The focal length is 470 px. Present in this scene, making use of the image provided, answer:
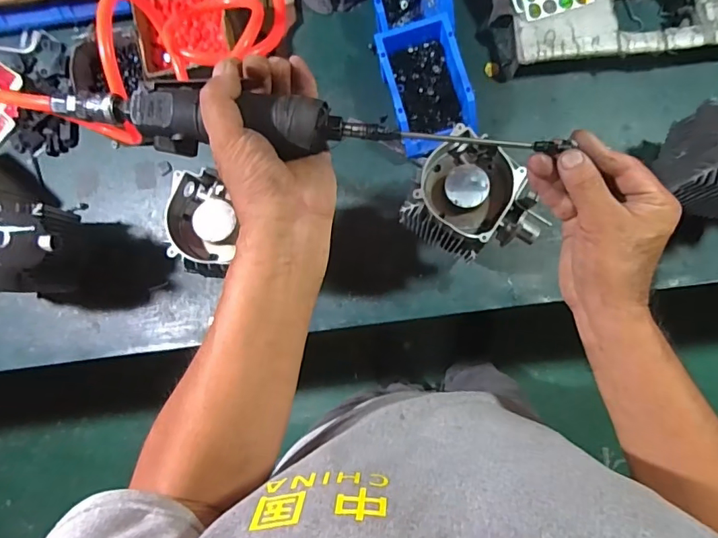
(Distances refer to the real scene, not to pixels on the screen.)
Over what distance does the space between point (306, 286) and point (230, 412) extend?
0.104 meters

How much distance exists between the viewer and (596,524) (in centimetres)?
22.1

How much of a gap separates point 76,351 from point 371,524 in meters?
0.733

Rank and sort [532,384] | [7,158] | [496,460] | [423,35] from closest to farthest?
[496,460]
[423,35]
[7,158]
[532,384]

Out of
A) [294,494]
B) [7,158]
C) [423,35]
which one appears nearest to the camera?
[294,494]

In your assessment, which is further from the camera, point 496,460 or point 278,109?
point 278,109

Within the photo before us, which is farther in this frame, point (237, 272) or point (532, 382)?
point (532, 382)

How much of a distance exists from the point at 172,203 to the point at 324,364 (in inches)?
35.71

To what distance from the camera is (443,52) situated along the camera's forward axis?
2.395 ft

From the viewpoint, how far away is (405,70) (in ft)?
2.443

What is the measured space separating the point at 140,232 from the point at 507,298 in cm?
60.1

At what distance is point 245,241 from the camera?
34.3cm

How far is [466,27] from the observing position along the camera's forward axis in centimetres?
77.0

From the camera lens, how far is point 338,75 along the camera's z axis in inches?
31.00

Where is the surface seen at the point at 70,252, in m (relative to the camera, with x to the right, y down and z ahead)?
(-0.443, -0.025, 0.758)

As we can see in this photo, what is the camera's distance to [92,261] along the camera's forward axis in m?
0.783

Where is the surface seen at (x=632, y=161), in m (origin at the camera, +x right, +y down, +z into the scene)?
(0.203, -0.080, 0.343)

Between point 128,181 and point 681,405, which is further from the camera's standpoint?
point 128,181

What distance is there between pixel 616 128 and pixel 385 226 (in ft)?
1.320

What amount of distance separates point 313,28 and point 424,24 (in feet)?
0.622

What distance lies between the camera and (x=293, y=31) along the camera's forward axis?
0.797m

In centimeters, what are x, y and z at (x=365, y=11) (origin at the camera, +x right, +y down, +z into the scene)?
(1.1, -42.8, 78.9)

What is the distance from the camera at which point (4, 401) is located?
147.8 centimetres
